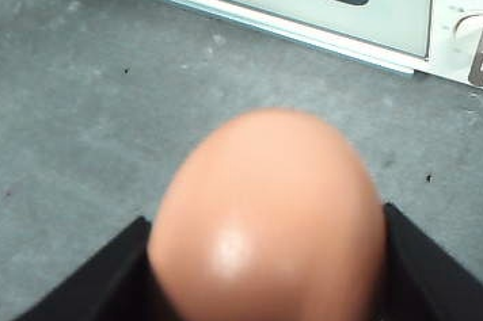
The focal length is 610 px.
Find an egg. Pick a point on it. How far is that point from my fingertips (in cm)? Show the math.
Where the fingertips would meet: pixel (266, 230), depth ≈ 12.3 cm
Egg: pixel (267, 237), depth ≈ 9.1 cm
Forward = object depth - fingertip depth = 9.1 - 12.3 = -3.2 cm
Right of the fingertips ≈ 0.0 cm
Down from the fingertips ≈ -0.7 cm
Total distance = sqrt(forward^2 + right^2 + down^2) = sqrt((-3.2)^2 + 0.0^2 + (-0.7)^2) = 3.3 cm
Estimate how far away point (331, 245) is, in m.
0.09
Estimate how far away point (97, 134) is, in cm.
41.0
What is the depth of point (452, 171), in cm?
35.4
